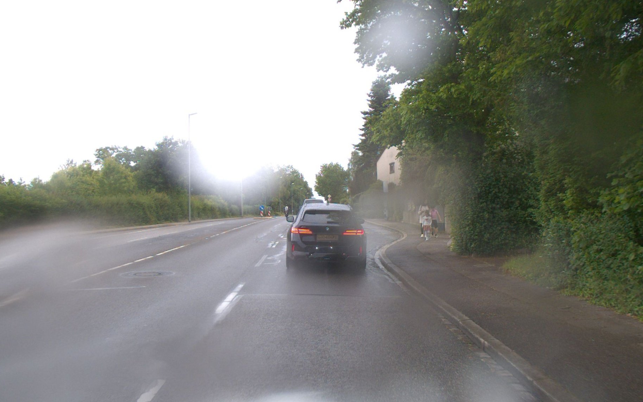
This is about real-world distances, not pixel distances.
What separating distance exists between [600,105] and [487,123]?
6.28m

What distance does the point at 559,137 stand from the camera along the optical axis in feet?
30.3

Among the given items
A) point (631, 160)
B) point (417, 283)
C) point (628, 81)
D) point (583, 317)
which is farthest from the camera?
point (417, 283)

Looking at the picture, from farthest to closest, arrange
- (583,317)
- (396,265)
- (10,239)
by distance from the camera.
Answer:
(10,239) → (396,265) → (583,317)

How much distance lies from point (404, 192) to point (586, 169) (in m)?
36.1

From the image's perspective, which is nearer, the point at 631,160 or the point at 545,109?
the point at 631,160

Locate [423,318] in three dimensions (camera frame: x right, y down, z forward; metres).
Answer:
(1.40, 1.55, 7.87)

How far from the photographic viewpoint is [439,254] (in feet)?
51.7

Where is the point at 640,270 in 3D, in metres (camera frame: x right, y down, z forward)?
(4.00, 0.84, 7.13)

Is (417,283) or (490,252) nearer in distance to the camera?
(417,283)

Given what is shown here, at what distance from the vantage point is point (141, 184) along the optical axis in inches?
2214

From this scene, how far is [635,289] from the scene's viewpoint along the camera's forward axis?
23.3ft

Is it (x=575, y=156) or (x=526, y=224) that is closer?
(x=575, y=156)

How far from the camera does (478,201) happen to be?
14465mm

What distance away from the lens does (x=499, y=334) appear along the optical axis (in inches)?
252

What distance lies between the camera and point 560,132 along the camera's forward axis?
29.9 feet

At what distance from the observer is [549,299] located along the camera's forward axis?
8350 mm

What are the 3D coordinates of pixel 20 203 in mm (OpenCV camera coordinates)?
(-15997, 105, 30482)

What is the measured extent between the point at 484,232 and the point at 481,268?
7.73 ft

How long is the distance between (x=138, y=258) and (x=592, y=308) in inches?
479

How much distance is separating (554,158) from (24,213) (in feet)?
97.1

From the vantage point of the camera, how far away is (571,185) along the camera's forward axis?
8.88 metres

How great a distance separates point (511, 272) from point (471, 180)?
353 cm
